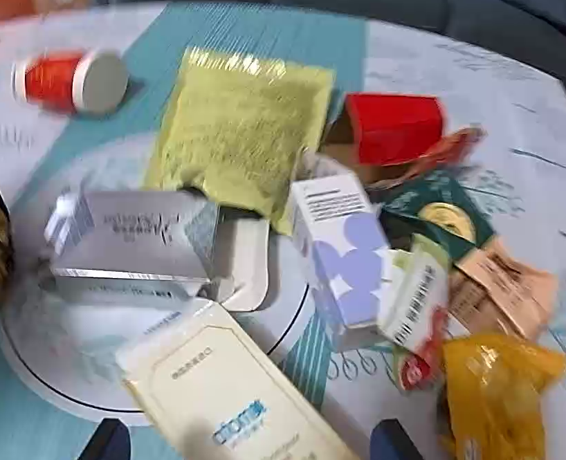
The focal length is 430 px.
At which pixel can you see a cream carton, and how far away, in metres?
[254,452], 0.135 metres

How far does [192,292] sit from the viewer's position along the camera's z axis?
212mm

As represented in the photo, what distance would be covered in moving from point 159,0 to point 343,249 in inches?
57.08

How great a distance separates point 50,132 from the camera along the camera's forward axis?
30.0cm

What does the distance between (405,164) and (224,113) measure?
11.7 centimetres

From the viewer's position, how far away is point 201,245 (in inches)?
8.32

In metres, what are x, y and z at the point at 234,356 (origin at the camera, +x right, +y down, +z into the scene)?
(-0.019, 0.049, 0.158)

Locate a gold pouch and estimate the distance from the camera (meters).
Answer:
(242,126), 0.261 meters

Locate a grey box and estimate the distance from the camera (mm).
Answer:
(138,245), 210 mm

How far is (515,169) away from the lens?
0.973ft

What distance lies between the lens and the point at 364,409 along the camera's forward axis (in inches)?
7.27

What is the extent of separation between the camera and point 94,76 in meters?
0.279

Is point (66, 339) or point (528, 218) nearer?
point (66, 339)

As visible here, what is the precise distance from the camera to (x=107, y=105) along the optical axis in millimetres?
306

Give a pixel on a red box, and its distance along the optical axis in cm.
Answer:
[394,126], 24.0 cm

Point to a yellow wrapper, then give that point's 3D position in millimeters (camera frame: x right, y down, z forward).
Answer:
[497,417], at (101, 80, 162)

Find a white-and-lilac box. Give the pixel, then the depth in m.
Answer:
[343,251], 0.196 m

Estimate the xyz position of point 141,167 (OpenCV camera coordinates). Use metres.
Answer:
(-0.094, -0.044, 0.273)

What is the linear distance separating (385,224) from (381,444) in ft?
0.439

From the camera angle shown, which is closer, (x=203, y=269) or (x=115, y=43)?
(x=203, y=269)

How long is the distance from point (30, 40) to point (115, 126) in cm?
26.3

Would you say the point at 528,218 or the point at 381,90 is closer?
the point at 528,218

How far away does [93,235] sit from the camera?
212 mm
